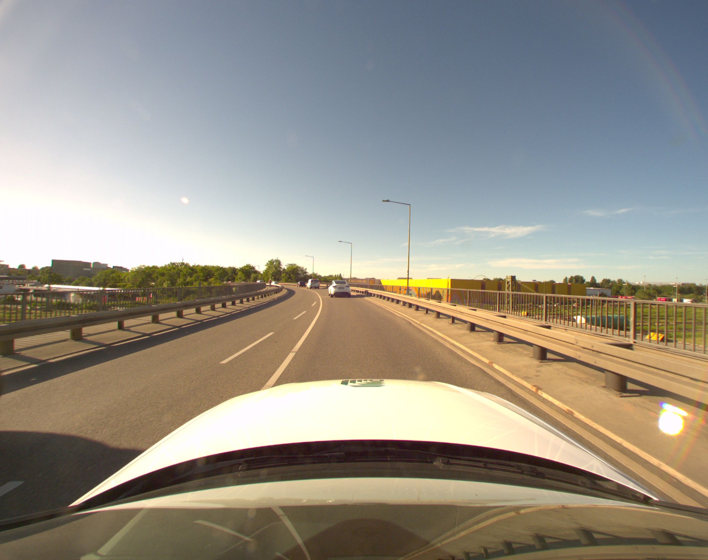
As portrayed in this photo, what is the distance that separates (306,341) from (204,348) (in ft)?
7.52

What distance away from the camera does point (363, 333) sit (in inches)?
296

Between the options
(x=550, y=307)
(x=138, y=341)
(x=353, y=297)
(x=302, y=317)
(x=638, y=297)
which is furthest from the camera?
(x=353, y=297)

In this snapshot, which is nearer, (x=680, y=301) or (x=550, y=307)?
(x=680, y=301)

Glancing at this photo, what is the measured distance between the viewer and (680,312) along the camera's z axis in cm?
486

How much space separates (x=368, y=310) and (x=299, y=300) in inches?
374

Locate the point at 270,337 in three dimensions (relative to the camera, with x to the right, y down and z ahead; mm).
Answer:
(-2374, 1559, 7117)

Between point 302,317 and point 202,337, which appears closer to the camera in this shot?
point 202,337

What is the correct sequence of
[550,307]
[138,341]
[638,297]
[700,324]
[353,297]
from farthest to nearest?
[353,297] > [550,307] > [138,341] > [638,297] > [700,324]

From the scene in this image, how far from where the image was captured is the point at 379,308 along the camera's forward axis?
1473 centimetres

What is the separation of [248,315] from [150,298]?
5.11m

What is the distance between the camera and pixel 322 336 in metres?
7.26

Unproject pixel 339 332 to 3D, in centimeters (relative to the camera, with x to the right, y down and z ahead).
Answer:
(-58, 156, 775)

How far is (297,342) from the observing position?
6.53 m

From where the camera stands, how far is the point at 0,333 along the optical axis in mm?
2763

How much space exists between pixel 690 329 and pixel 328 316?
971 cm

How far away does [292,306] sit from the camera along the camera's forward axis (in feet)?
54.9

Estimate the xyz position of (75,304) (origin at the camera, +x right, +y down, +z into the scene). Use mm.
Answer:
(-84746, 7729, 79316)

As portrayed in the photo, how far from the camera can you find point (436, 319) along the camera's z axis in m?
9.32

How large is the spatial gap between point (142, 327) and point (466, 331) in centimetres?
988

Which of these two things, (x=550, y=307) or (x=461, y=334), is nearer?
(x=461, y=334)

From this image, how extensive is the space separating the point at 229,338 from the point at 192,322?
13.5ft

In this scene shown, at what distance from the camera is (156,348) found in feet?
20.3
